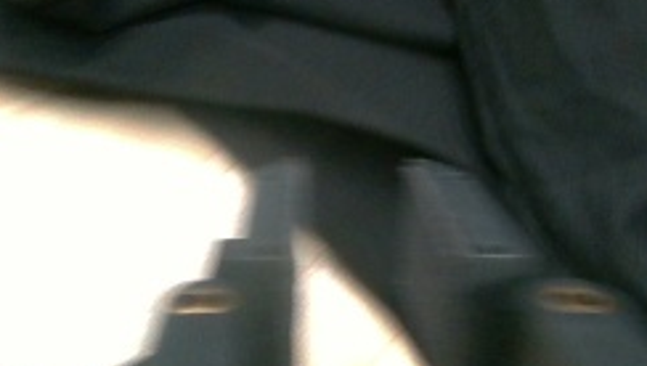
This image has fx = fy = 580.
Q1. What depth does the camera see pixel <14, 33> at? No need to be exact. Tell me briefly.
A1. Its depth is about 17 cm.

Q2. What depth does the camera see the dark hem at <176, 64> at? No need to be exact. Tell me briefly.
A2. Its depth is about 18 cm.

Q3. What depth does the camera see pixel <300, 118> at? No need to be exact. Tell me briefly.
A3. Its depth is about 18 cm.

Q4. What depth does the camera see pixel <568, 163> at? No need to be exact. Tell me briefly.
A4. Its depth is about 18 cm.

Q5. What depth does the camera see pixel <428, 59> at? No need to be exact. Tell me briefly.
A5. Its depth is about 20 cm.

